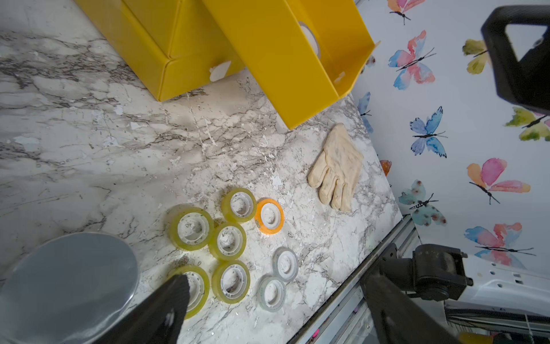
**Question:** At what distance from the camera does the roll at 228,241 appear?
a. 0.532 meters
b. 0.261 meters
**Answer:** b

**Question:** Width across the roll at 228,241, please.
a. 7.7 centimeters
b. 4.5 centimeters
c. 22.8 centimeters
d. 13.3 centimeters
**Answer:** b

